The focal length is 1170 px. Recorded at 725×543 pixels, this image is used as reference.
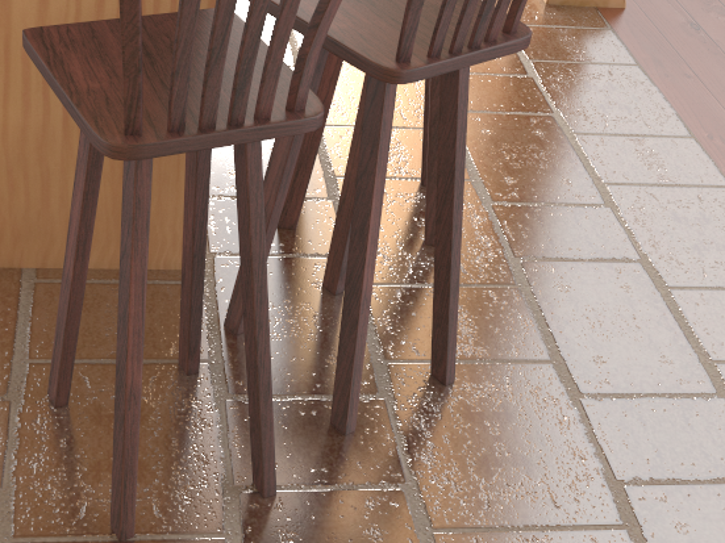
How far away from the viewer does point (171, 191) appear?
277 cm

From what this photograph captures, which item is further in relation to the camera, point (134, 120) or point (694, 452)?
point (694, 452)

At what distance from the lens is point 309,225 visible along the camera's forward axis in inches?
124

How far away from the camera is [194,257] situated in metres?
2.34

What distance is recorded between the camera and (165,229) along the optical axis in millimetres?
2830

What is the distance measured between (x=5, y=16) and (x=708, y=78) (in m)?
2.69

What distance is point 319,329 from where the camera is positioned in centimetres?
279

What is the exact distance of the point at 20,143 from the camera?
2.63m

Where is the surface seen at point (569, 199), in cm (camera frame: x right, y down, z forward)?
(60, -21, 345)

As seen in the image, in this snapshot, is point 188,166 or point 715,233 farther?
point 715,233

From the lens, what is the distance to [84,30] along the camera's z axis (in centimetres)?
199

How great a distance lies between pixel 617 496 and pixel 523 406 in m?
0.31

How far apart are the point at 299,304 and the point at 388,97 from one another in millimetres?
824

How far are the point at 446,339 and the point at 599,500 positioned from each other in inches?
18.7

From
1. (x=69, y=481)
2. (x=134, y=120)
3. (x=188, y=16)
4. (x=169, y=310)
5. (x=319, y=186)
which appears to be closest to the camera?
(x=188, y=16)

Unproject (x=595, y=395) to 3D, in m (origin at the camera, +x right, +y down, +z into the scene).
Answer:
(0.54, 0.29, 2.74)

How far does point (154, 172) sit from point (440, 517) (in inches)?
41.2

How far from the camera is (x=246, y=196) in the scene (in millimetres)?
1977

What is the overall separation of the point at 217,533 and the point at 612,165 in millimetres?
1948

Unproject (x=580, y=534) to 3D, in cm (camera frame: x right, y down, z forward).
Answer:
(44, 53, 237)

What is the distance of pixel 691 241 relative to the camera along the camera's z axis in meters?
3.35

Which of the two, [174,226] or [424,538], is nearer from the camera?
[424,538]

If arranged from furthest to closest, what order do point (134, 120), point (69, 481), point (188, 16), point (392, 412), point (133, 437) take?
point (392, 412)
point (69, 481)
point (133, 437)
point (134, 120)
point (188, 16)
